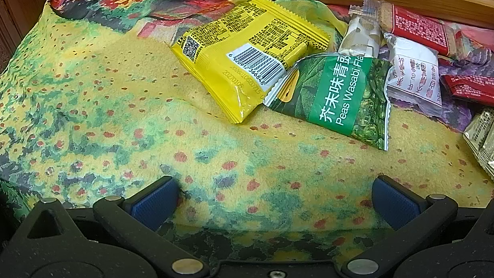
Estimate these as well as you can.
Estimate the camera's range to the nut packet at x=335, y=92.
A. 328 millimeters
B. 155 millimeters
B
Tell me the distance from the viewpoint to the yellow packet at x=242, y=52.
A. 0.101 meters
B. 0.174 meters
B
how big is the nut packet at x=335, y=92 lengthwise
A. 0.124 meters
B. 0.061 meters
B
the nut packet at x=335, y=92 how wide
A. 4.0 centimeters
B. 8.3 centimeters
A
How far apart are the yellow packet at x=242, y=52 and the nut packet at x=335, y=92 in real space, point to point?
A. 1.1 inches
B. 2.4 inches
B
